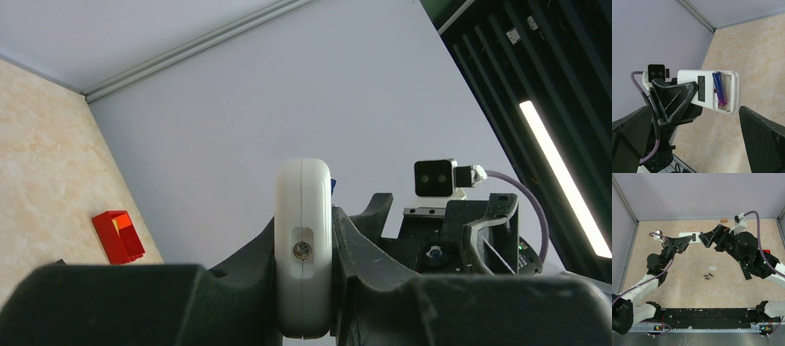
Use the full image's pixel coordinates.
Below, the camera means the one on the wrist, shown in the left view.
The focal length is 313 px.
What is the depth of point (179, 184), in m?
0.818
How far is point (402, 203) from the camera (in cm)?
85.6
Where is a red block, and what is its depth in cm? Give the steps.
Pixel: (117, 236)
Edge pixels: (102, 244), (134, 229)
Apparent span = √((134 - 102)² + (244 - 229)²) = 35 px
Real span ≈ 6.3 cm
Distance = focal length · real span / apparent span = 313 · 6.3 / 35 = 56.3 cm
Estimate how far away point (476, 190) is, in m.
0.862
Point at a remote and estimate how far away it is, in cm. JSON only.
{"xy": [303, 245], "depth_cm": 9.2}
